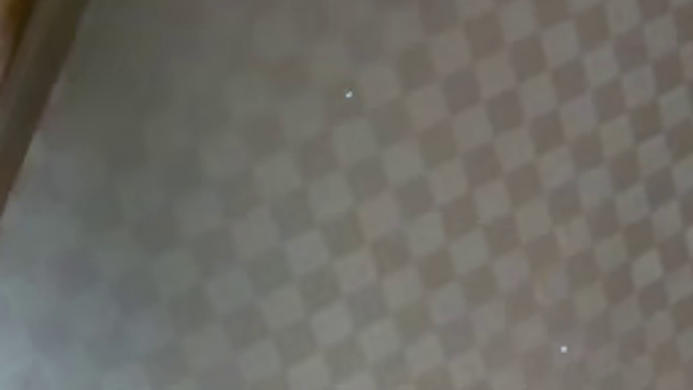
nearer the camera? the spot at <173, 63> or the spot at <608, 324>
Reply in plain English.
The spot at <173, 63> is in front.
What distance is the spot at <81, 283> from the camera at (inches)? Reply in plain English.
Depth: 9.0 inches.
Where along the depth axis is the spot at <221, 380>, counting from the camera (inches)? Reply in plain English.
Estimated at 10.0 inches.
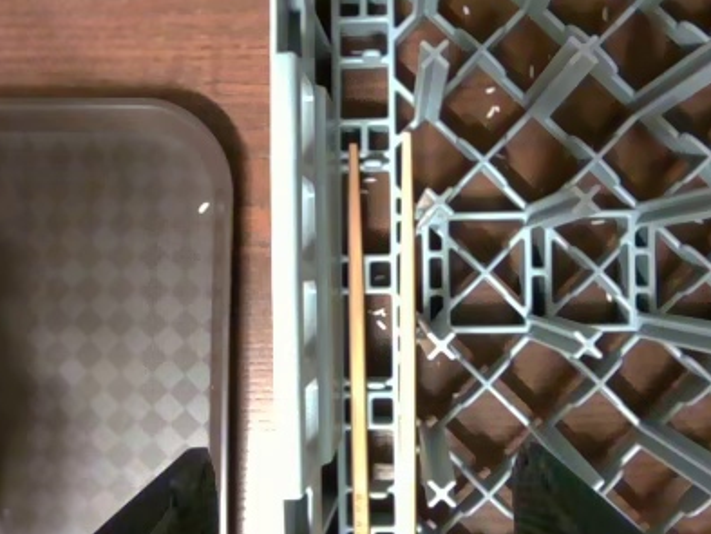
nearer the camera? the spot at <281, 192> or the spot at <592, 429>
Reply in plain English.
The spot at <281, 192> is in front.
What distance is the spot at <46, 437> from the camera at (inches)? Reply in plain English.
Depth: 12.4 inches.
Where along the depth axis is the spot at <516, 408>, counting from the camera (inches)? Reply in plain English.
Estimated at 11.2 inches.
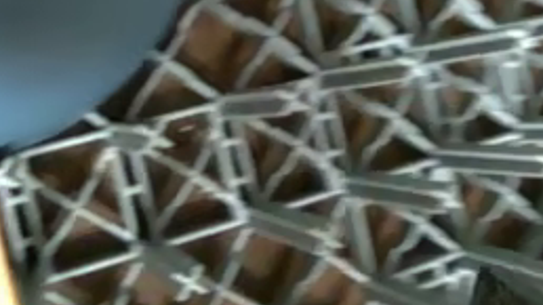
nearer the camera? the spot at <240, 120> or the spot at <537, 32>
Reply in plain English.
The spot at <240, 120> is in front.
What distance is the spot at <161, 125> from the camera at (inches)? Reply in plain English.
Depth: 12.2 inches.
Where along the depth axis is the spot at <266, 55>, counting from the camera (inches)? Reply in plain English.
Estimated at 13.0 inches.
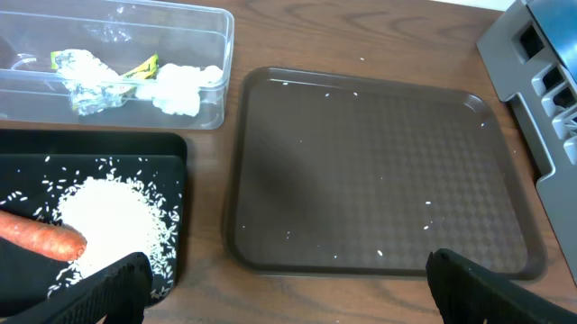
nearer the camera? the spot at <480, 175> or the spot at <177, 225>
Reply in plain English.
The spot at <177, 225> is in front.
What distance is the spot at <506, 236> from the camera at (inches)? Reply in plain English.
Depth: 15.2 inches.
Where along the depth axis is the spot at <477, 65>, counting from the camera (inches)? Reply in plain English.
Estimated at 21.6 inches.
